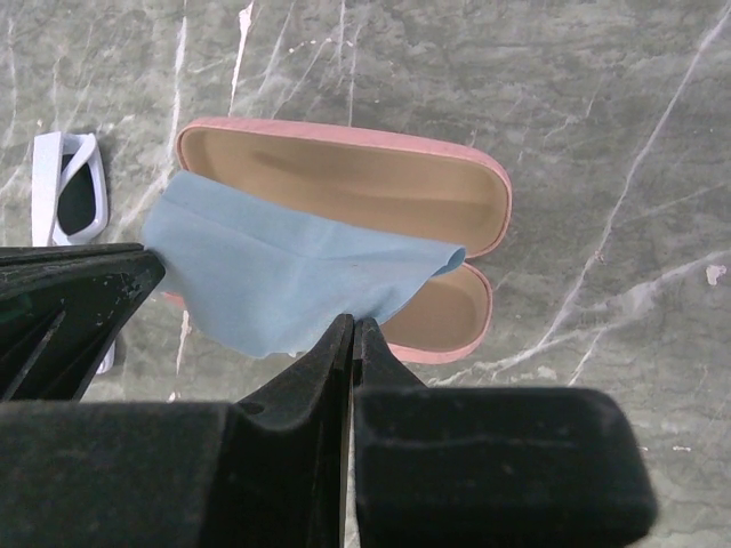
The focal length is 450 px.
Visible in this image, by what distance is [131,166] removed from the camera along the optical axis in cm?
27.1

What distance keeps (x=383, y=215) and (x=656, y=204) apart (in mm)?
129

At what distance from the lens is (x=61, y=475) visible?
0.031m

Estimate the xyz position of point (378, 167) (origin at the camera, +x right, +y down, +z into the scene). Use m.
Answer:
(0.002, -0.046, 0.201)

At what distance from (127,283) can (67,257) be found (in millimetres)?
21

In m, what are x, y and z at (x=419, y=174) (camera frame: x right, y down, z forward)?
(0.020, -0.042, 0.197)

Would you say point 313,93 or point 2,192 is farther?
point 2,192

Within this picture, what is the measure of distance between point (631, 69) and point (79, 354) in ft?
0.856

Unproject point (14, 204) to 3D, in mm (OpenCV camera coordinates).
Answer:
(-237, -43, 292)

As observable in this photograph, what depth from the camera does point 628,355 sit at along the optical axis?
21.0cm

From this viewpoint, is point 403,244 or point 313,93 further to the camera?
point 313,93

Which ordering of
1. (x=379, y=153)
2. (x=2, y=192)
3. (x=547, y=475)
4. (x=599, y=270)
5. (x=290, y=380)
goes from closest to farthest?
1. (x=547, y=475)
2. (x=290, y=380)
3. (x=379, y=153)
4. (x=599, y=270)
5. (x=2, y=192)

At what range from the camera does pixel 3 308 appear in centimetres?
12.4

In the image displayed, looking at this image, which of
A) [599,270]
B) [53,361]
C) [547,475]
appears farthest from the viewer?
[599,270]

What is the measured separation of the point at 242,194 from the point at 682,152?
201 millimetres

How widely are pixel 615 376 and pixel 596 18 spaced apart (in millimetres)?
171

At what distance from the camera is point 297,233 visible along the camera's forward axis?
19.4 centimetres

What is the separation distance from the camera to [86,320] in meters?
0.150

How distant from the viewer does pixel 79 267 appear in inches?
5.63

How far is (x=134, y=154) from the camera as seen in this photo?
27.1 cm

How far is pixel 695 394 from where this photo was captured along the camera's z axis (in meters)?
0.203

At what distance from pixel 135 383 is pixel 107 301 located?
13.8 cm

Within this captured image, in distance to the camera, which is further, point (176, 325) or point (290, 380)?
point (176, 325)
